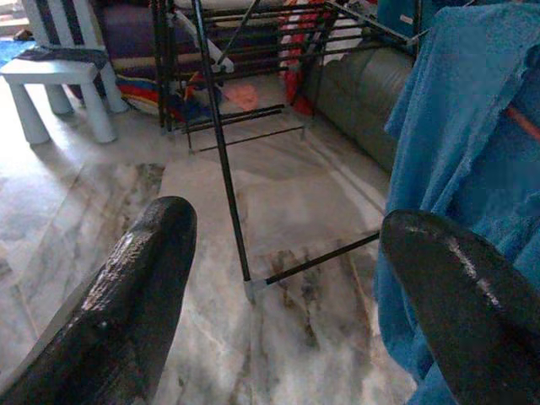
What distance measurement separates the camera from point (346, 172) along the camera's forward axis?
1272mm

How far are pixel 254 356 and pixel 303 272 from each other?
25.8 cm

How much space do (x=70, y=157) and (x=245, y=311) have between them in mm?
883

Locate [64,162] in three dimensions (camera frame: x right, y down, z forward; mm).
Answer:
(-741, -135, 1212)

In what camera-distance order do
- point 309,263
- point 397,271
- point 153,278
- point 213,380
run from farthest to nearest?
1. point 309,263
2. point 213,380
3. point 397,271
4. point 153,278

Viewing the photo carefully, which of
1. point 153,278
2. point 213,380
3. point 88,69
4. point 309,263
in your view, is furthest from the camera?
point 88,69

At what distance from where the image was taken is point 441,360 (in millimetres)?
74

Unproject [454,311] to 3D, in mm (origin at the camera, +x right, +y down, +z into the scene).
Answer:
(37, 23, 70)

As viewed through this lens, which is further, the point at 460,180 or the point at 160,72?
the point at 160,72

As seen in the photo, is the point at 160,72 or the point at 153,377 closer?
the point at 153,377

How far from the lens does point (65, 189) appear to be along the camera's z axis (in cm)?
111.7

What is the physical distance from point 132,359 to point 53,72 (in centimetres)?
135.2

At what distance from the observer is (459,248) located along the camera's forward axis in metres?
0.073

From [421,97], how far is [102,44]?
135.0 centimetres

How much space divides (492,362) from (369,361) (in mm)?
815

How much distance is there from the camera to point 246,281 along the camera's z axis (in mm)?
836

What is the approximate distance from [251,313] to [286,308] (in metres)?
0.089

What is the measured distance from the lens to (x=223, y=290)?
0.885 metres

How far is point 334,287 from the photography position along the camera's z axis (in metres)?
0.913

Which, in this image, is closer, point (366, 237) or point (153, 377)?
point (153, 377)

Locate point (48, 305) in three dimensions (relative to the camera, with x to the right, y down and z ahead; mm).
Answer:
(-548, 254, 832)

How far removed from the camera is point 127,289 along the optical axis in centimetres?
6.1

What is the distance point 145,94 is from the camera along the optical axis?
4.009 feet
